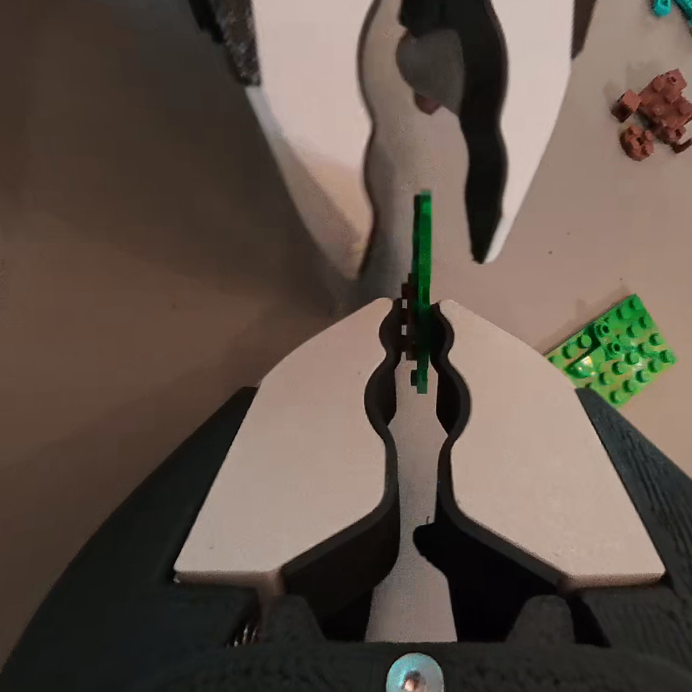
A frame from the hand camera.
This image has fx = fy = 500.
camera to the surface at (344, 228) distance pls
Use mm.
128 mm
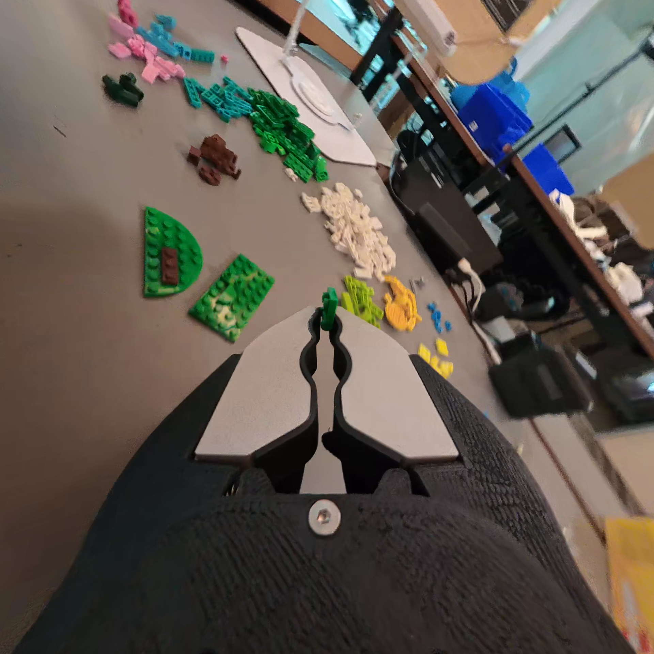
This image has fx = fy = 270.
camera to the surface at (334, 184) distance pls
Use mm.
351 mm
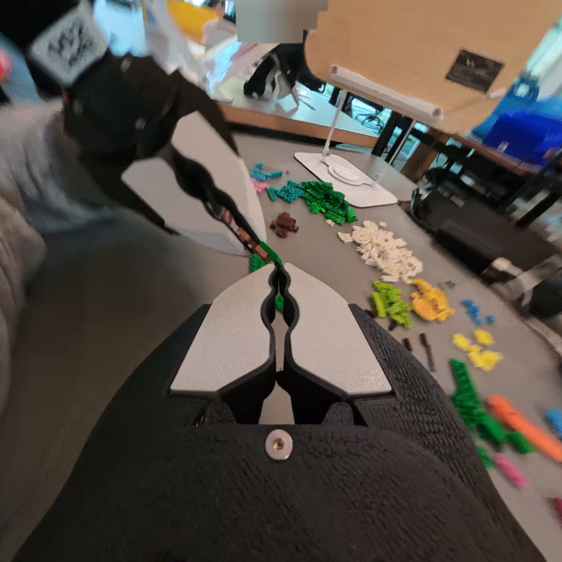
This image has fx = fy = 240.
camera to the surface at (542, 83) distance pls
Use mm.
2554 mm
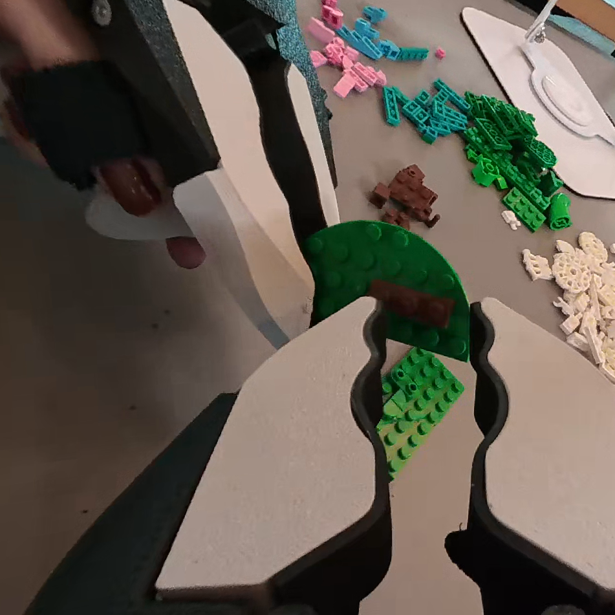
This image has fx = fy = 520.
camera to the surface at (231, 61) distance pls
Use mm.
151 mm
